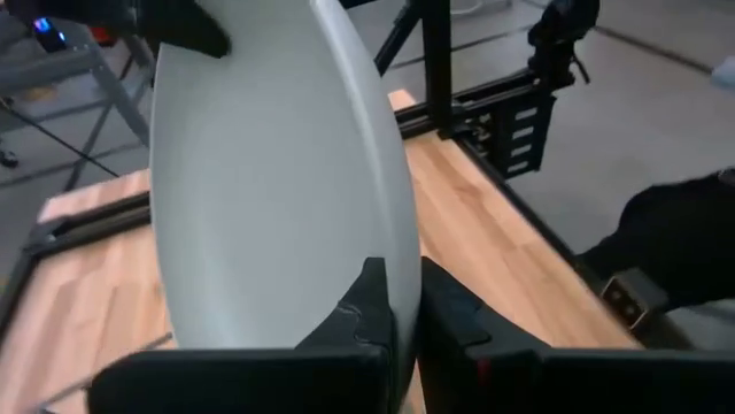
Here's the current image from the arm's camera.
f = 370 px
Input: Is the surface at <210, 40> or the surface at <343, 321> the nearer one?
Output: The surface at <343, 321>, it seems.
Input: How much deeper does the surface at <412, 123> sit in the image than the surface at <428, 353>? A rough figure will do.
Output: About 0.62 m.
Input: please estimate depth for the surface at <571, 342>
A rough figure will do.
Output: 0.38 m from the camera.
Input: does the camera sit more than 5 m from the surface at <649, 77>
Write 1 for yes and 0 for no.
Output: 0
Input: depth of the surface at <17, 190>
A rough figure will do.
Output: 2.31 m or so.
